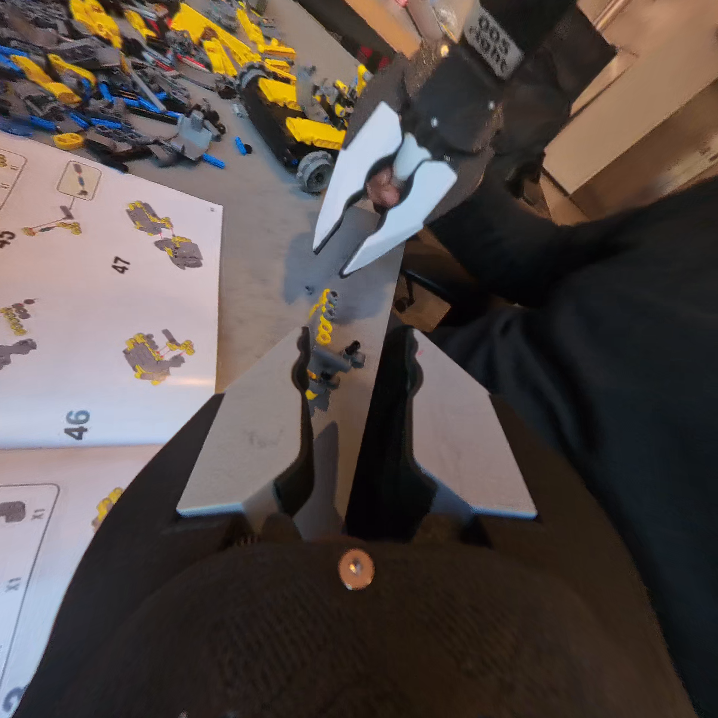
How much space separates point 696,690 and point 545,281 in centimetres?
34.3

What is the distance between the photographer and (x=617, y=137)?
3.922 metres

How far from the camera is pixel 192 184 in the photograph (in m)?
0.227

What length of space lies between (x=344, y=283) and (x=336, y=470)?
0.160 m

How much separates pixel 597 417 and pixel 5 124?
385 mm

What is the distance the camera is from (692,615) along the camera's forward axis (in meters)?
0.136

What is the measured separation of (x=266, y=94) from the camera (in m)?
0.275

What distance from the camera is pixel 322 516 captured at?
0.169 meters

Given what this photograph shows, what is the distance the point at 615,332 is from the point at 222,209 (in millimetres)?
296

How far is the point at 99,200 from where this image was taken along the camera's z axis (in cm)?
18.3

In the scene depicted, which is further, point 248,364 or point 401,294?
point 401,294

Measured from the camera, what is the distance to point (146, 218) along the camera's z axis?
7.61 inches

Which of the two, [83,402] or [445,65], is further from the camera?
[445,65]

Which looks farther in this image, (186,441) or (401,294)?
(401,294)

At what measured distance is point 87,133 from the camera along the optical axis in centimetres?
19.9

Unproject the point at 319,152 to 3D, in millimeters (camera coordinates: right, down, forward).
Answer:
(-35, -185, 269)

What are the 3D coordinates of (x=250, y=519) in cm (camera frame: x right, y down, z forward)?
(-2.3, 3.4, 6.4)
